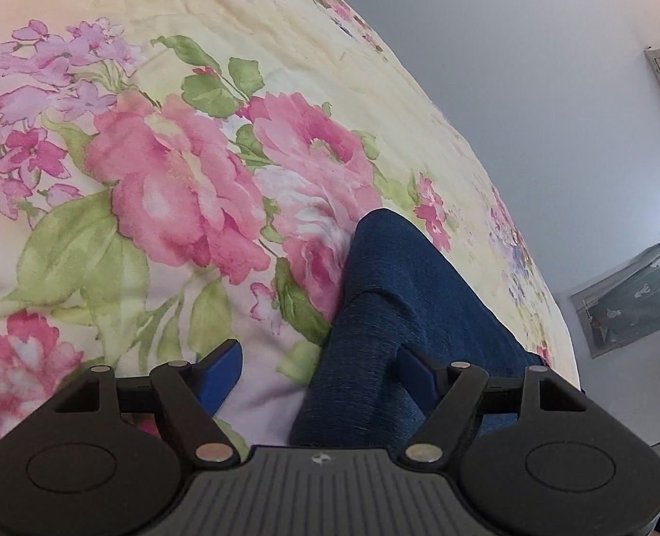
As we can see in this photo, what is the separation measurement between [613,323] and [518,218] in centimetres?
141.3

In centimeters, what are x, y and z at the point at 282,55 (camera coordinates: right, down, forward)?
(-4.8, -22.0, 32.1)

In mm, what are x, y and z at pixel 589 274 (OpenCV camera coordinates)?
(1891, 48, 2102)

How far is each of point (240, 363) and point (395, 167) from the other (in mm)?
315

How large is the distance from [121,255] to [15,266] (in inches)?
1.84

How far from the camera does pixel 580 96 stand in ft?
4.912

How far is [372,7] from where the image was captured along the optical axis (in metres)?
1.565

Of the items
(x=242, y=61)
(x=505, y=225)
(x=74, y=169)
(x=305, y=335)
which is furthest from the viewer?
(x=505, y=225)

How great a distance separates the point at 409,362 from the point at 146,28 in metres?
0.275

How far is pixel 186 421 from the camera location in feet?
0.230

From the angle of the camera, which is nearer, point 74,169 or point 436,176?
point 74,169

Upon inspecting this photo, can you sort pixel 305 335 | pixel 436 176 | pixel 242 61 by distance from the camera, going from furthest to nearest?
pixel 436 176
pixel 242 61
pixel 305 335

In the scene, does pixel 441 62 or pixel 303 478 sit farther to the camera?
pixel 441 62

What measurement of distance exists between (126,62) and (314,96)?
200 mm

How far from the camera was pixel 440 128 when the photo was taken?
0.757 metres

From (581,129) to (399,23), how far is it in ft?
3.974

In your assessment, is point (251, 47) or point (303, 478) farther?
point (251, 47)

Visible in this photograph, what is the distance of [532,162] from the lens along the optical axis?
1807 mm

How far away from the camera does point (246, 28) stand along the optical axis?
0.964 ft

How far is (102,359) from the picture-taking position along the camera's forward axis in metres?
0.108

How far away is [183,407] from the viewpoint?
7.6 centimetres

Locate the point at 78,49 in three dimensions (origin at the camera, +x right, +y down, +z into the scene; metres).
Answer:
(-0.149, -0.130, 0.142)

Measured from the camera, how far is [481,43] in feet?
4.965
